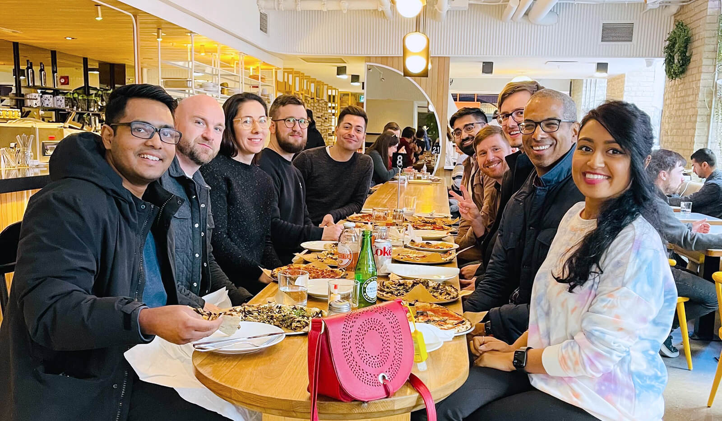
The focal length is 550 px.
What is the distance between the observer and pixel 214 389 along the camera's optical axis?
1.31 m

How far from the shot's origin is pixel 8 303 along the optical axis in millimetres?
1765

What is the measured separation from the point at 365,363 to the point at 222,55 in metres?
9.02

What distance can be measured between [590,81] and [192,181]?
16.0 m

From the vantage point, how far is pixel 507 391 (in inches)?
75.0

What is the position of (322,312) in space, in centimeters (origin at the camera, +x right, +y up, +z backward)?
(-12, -33, -180)

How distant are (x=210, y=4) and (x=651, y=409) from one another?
23.2 ft

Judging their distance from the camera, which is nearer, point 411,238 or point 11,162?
point 411,238

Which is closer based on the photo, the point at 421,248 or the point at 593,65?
the point at 421,248

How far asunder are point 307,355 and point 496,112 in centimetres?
307

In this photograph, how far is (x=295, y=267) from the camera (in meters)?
2.32

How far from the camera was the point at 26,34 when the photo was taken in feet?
29.3

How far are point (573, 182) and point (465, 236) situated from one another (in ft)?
5.43

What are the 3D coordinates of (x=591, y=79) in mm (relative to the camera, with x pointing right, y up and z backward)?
(6600, 3762, -15820)

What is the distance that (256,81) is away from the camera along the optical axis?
32.7 feet

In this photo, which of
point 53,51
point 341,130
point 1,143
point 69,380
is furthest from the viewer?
point 53,51

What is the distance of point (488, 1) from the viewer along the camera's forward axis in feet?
31.3

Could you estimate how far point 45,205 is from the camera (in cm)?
150

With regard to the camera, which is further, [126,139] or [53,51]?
[53,51]

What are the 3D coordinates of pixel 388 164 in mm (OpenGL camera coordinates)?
(410, 687, -8164)

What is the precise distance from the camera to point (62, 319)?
4.64 ft

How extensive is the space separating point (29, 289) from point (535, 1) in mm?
9405

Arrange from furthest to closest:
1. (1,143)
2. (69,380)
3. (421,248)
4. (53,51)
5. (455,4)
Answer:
(53,51) → (455,4) → (1,143) → (421,248) → (69,380)
